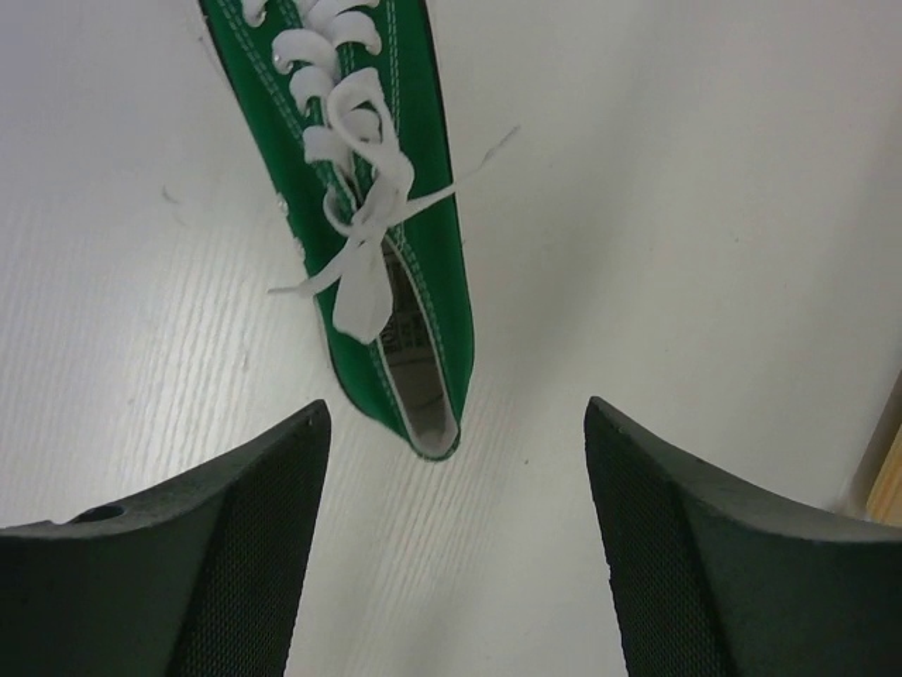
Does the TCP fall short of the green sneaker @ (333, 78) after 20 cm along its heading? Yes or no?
No.
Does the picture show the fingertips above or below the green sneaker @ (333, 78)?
Below.
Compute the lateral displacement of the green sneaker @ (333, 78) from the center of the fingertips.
Left by 1.5 in.
